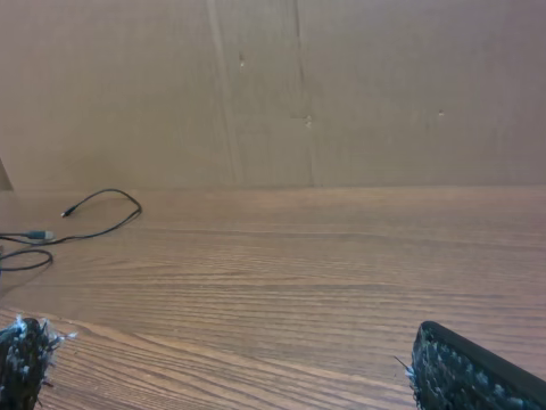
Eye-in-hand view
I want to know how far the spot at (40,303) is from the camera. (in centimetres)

Approximately 44.3 cm

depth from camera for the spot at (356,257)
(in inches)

Approximately 17.6 in

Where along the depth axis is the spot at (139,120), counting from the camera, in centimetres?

Approximately 71.3 cm

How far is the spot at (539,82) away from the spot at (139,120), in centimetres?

Approximately 64.2 cm

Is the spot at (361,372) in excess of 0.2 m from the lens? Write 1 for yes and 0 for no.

1

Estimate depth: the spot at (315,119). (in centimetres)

Approximately 60.9 cm

